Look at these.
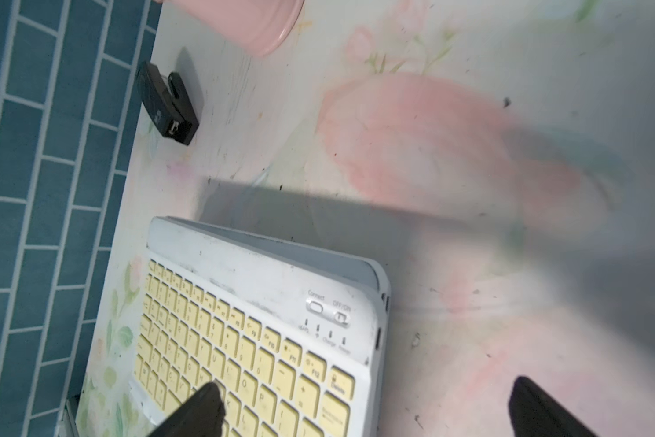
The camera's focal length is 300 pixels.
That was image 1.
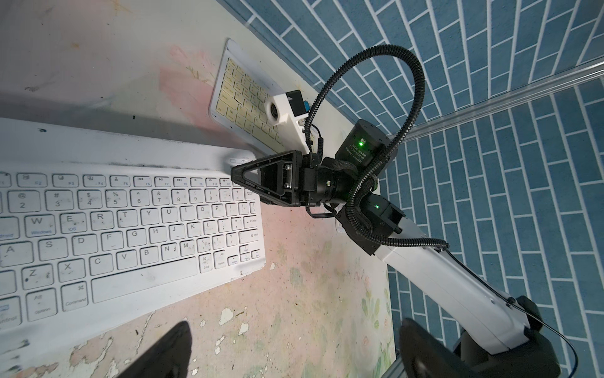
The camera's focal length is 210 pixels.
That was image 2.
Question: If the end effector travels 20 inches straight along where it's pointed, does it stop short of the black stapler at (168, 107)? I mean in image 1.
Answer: no

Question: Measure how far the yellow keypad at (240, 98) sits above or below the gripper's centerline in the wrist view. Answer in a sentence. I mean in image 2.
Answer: In the end effector frame, the vertical misalignment between the approach axis and the yellow keypad at (240, 98) is 2.8 inches up.

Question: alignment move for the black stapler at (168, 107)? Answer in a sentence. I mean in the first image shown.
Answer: The gripper is lined up with the black stapler at (168, 107) once it moves 7.9 inches to the left and 2.0 inches up.

